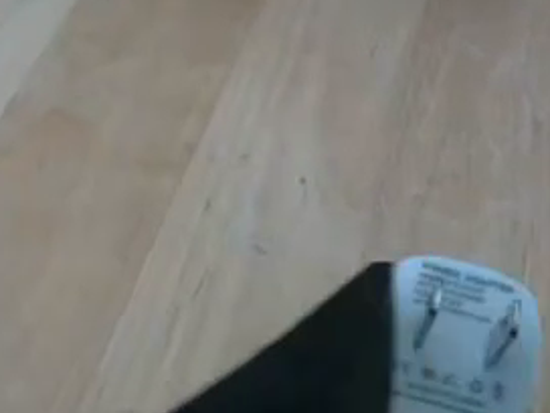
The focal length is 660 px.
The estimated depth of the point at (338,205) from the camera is 16.1 centimeters.
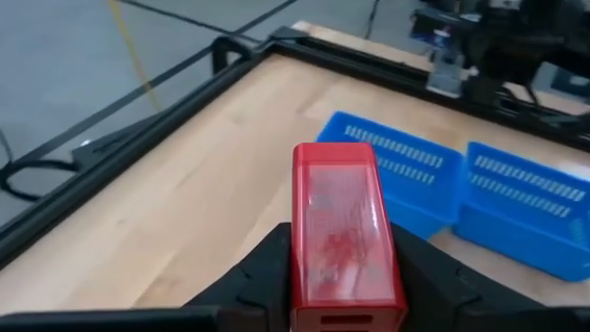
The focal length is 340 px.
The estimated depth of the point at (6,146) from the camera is 156.3 centimeters.
